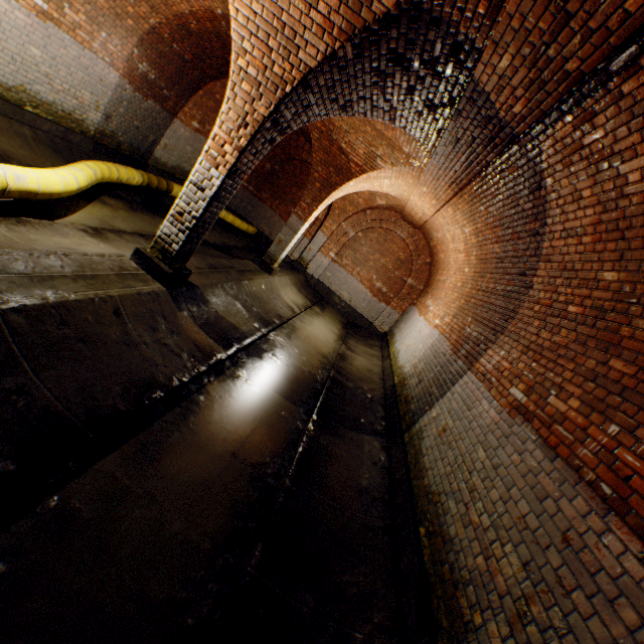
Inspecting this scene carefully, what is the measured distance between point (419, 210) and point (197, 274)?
280 inches

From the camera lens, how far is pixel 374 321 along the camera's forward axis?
14.3 m

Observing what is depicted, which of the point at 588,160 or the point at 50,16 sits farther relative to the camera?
the point at 50,16

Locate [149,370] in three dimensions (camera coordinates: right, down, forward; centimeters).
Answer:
(-197, 56, 367)

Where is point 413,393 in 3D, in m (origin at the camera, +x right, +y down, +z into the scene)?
(1.84, 1.45, 6.51)

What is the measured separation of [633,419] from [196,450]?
3791mm

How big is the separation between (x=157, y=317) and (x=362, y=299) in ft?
36.1

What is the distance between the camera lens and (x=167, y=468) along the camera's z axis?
9.90ft

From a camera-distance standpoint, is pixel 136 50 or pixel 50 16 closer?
pixel 50 16

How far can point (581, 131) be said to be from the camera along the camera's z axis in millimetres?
3021

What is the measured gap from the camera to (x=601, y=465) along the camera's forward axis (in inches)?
92.0

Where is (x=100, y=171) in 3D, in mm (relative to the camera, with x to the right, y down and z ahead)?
(-4439, -3009, 6441)

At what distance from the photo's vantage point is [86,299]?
3.42 m

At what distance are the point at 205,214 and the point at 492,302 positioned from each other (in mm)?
5015

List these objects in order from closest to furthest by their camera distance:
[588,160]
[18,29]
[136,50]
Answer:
[588,160], [18,29], [136,50]

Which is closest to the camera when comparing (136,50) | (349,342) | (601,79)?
(601,79)

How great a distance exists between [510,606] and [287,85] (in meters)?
5.36

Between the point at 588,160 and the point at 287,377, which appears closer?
the point at 588,160

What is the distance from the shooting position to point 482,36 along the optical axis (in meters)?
2.98

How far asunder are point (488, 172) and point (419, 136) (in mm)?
1341

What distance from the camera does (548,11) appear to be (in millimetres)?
2281

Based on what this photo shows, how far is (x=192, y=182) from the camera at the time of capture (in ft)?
14.8

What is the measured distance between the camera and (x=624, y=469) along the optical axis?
2.18 metres
